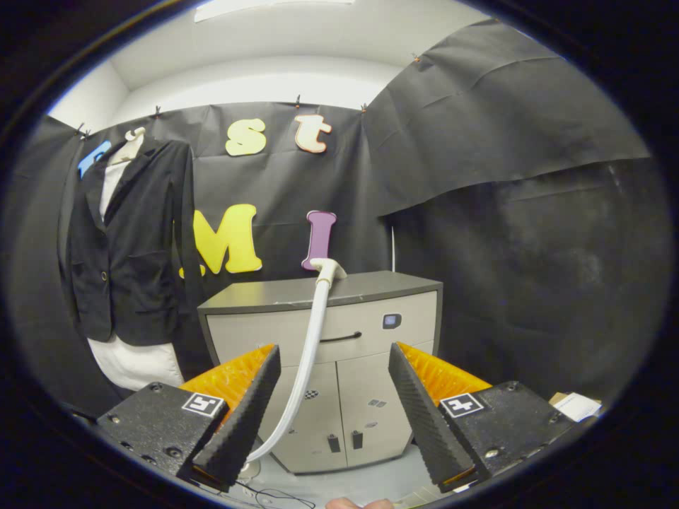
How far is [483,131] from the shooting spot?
452 millimetres

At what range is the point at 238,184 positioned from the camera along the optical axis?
2.920ft

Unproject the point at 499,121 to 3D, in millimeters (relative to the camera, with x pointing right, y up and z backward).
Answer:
(441, 422, -392)

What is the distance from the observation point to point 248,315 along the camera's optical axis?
0.390 m

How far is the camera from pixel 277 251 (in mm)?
955

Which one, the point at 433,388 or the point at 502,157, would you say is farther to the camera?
the point at 502,157

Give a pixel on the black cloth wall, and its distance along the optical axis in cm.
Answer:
[517, 233], 48.1 cm

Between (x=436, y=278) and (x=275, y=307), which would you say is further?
(x=436, y=278)

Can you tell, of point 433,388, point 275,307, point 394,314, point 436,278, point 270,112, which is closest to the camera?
point 433,388

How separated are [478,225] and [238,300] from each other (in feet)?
2.277

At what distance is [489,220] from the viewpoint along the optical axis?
0.564 meters

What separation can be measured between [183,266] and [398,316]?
0.510 m

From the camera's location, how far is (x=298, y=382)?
31.7 centimetres

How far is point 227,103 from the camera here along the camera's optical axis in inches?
33.73

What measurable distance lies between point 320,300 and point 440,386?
33.6 cm

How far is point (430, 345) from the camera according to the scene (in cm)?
48.1

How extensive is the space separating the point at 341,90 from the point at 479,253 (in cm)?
118.5

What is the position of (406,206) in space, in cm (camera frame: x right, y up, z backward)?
(25.5, 21.3, -82.9)
